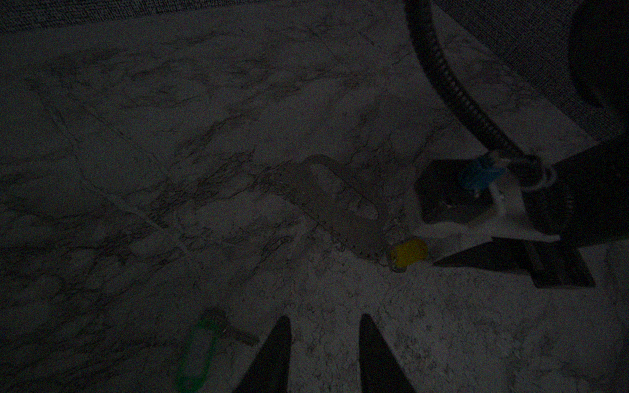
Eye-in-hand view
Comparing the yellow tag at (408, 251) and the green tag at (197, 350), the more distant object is the yellow tag.
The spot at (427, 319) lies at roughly 0.227 metres from the camera.
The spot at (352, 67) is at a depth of 0.379 metres.
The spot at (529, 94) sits 0.463 metres from the camera.
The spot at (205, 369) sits 0.175 metres from the camera.
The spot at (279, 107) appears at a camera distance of 0.308 metres.
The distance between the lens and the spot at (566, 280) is 0.143 metres.
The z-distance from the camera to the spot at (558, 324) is 0.254 metres.
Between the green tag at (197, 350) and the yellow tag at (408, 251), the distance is 0.216 metres.
